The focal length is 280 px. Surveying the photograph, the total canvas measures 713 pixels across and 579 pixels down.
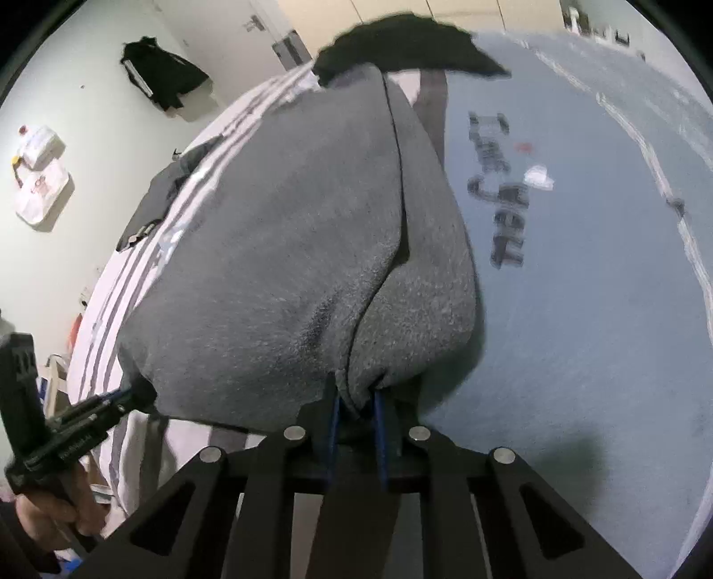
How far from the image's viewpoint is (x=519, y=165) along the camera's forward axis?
173 millimetres

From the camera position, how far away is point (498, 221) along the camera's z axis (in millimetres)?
158

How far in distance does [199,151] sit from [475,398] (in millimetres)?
738

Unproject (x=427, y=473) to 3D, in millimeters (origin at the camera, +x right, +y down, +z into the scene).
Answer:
(19, 44, 62)

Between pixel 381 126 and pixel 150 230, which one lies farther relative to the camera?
pixel 150 230

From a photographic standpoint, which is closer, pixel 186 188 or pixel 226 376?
pixel 226 376

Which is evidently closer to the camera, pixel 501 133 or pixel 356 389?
pixel 356 389

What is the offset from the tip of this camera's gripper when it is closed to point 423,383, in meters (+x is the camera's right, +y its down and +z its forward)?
(0.032, 0.001, 0.001)

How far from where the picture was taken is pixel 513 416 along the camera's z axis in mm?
108

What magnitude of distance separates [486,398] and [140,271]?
51.2cm

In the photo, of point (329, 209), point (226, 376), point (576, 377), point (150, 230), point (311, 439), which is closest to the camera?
point (311, 439)

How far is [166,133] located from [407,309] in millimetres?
2605

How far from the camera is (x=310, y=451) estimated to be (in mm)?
72

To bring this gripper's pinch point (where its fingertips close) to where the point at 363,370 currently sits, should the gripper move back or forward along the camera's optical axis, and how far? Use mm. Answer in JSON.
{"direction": "back", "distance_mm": 23}

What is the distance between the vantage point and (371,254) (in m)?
0.140

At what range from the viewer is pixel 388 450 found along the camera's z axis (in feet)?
0.235

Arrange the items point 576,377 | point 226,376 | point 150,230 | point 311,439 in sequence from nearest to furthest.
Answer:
point 311,439 → point 576,377 → point 226,376 → point 150,230

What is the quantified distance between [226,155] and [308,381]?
534mm

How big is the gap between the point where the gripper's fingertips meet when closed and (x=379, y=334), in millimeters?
31

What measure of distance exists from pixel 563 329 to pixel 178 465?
0.290m

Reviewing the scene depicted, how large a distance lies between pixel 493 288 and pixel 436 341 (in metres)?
0.060

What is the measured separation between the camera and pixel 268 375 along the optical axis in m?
0.133

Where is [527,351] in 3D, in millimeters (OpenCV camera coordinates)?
(86, 22, 119)

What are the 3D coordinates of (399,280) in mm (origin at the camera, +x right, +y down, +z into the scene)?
(20, -13, 126)

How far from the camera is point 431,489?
0.054 meters

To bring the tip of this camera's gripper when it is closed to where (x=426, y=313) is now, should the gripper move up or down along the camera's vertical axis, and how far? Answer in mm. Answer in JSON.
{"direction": "up", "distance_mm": 34}

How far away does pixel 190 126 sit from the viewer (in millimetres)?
1723
